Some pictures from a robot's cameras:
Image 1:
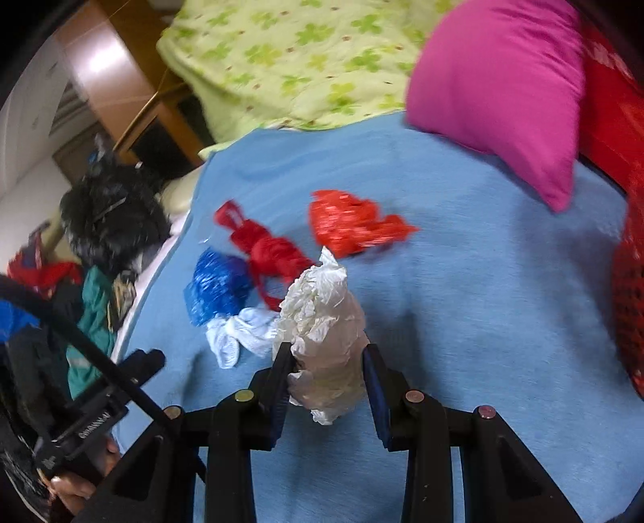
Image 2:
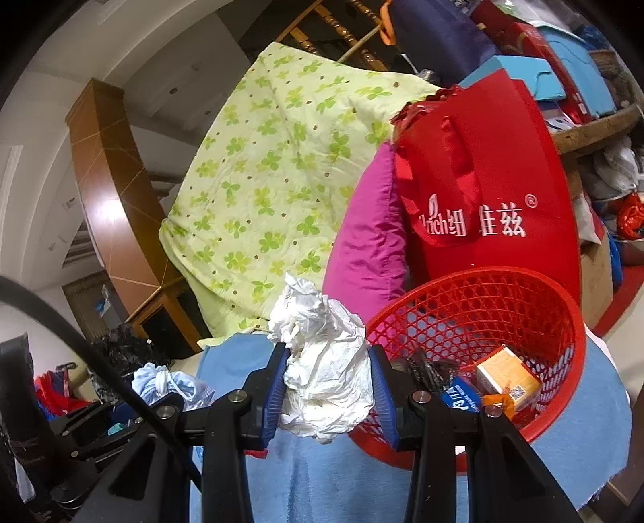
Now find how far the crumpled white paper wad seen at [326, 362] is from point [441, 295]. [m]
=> Approx. 0.237 metres
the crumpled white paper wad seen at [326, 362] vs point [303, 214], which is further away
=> Point [303, 214]
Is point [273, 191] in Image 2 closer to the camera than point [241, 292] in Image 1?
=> No
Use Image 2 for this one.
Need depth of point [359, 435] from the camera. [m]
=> Approx. 0.155 metres
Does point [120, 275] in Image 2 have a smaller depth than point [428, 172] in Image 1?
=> No
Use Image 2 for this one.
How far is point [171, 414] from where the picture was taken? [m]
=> Approx. 0.063 metres
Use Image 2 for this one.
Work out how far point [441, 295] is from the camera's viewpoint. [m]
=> Approx. 0.291 metres
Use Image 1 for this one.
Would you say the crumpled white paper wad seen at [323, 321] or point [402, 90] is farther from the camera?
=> Point [402, 90]
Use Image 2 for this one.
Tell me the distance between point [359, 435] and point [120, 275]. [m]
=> Approx. 1.495 metres
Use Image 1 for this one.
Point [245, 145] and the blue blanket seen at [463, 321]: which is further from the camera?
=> Point [245, 145]
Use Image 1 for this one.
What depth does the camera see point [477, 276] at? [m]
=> Approx. 0.165 metres
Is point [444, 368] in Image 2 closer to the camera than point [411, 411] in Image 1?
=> No
